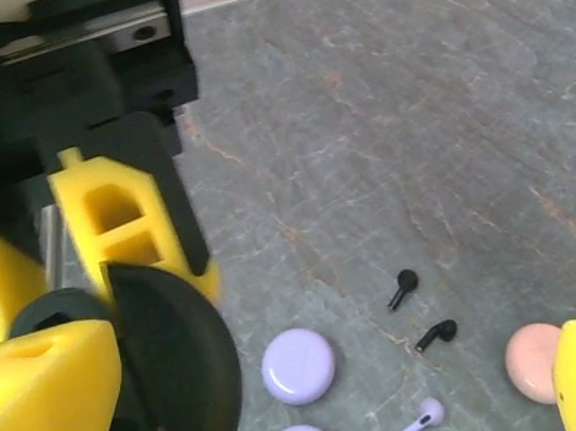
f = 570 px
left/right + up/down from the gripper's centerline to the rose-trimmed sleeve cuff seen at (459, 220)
There isn't a rose-trimmed sleeve cuff in this view.
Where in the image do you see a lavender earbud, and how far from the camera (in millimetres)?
(423, 418), 356 millimeters
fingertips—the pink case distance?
Roughly 314 millimeters.
